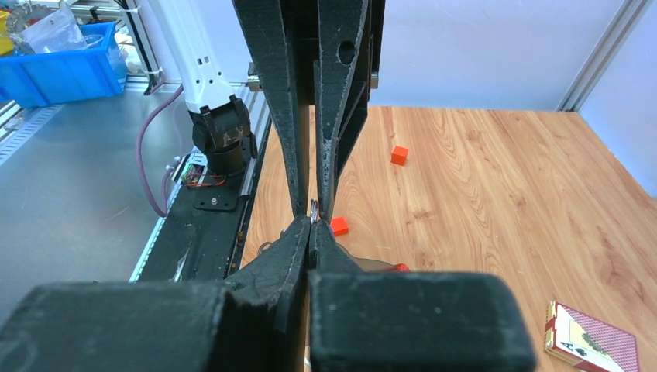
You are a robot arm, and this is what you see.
The distance between the lens and the playing-card box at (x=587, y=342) is 0.396 metres.
The side offset from the fingertips to the playing-card box works out to 0.322 metres to the right.
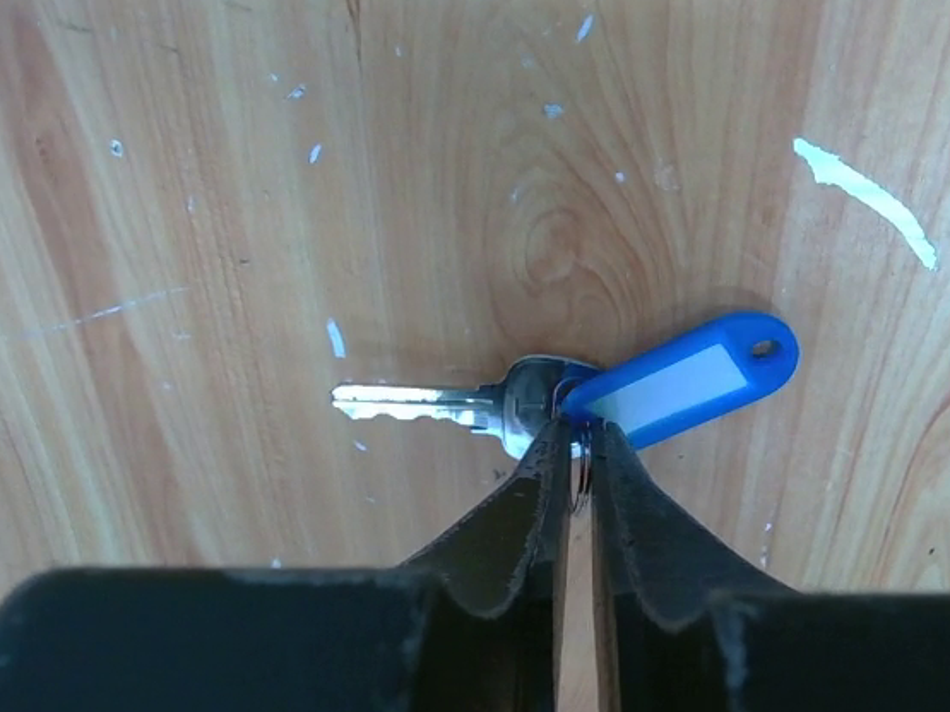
The distance between the lens and the silver key is 0.153 metres.
The side offset from the fingertips to the silver key works out to 0.016 metres to the left.
